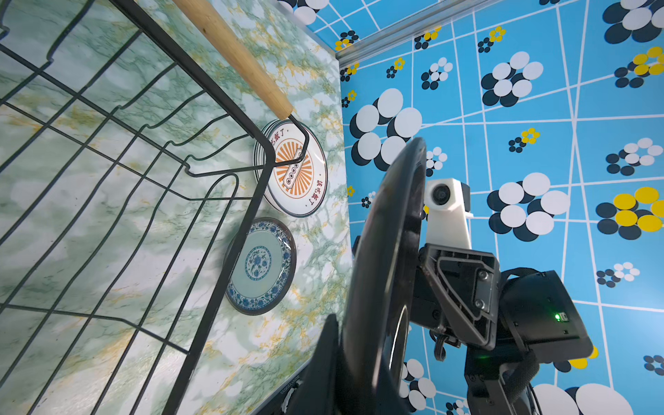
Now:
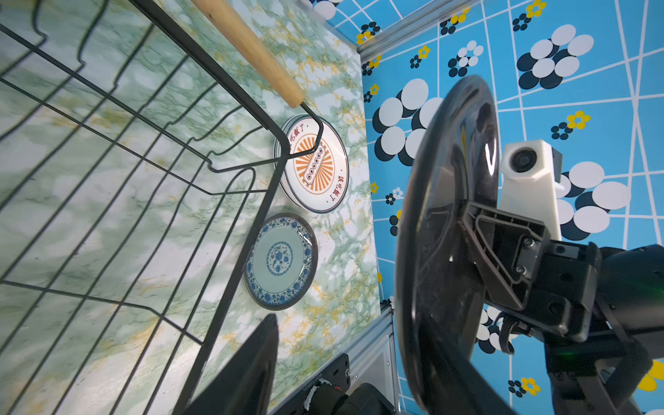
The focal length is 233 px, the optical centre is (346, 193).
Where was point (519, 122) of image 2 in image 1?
[483, 135]
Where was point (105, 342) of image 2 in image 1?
[71, 358]
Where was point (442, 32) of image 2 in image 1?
[416, 47]
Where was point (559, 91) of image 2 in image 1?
[515, 110]
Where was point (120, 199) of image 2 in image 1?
[90, 205]
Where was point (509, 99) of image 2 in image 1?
[474, 114]
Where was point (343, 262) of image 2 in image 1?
[320, 264]
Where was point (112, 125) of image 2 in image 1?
[80, 126]
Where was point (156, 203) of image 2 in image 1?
[130, 208]
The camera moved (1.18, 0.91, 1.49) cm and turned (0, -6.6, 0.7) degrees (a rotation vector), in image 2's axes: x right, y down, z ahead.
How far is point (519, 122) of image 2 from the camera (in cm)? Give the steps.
Same point in image 1: (483, 135)
Lens distortion: small
With the camera's turn undone = (483, 135) rotated by (0, 6.6, -0.7) degrees = (521, 128)
Shift in y = 128 - 122 = 6 px, too small to triangulate
Estimated depth ≈ 50.0 cm
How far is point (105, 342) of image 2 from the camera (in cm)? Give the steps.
Same point in image 1: (71, 358)
Lens distortion: small, but non-square pixels can throw off triangulation
Estimated depth ≈ 23.9 cm
